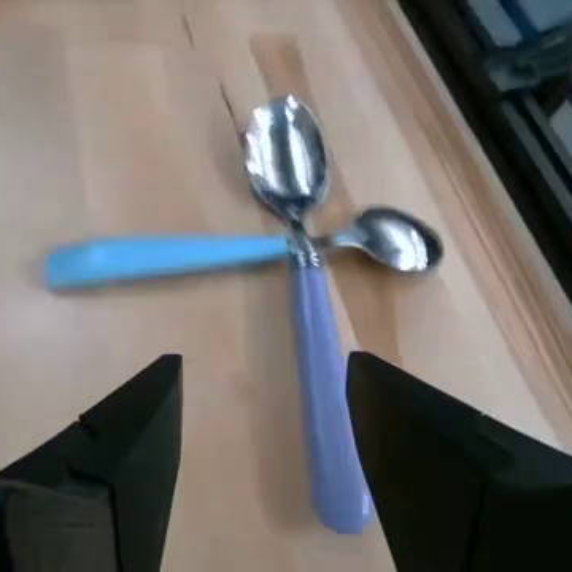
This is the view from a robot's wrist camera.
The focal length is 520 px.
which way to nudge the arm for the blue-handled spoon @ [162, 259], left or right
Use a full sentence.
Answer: For alignment with the blue-handled spoon @ [162, 259], the direction of travel is left.
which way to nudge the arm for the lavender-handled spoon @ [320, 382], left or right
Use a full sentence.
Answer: For alignment with the lavender-handled spoon @ [320, 382], the direction of travel is right.
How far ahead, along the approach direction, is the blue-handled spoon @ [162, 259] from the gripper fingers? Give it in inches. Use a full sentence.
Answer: Ignoring sideways offset, the blue-handled spoon @ [162, 259] is ahead of the fingertips along the gripper's pointing direction by 3.0 in.
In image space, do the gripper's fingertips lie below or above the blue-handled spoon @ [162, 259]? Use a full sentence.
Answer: In the picture, the gripper's fingertips are below the blue-handled spoon @ [162, 259].
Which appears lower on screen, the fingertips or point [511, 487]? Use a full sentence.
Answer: Point [511, 487] is lower in the photo.
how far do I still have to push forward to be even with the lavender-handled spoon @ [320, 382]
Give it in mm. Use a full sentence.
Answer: Along the tool axis, the lavender-handled spoon @ [320, 382] sits beyond the tool tip by 52 mm.
